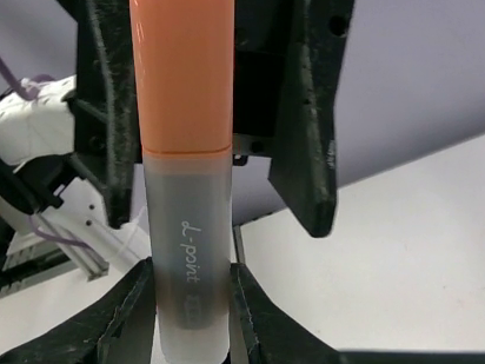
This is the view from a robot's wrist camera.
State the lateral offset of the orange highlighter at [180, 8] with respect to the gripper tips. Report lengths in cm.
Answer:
Left 0.1 centimetres
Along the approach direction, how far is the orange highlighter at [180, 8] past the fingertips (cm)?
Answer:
2.1 centimetres
